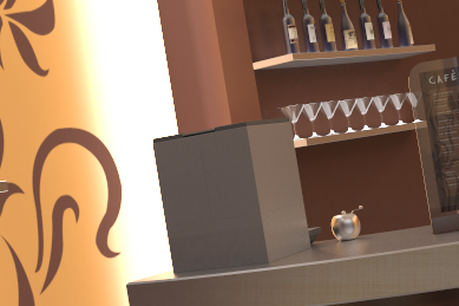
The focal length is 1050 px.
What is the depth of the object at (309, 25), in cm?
544.2
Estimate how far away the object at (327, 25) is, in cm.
555.4
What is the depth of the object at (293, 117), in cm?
527.9
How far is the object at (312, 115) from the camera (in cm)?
539.0
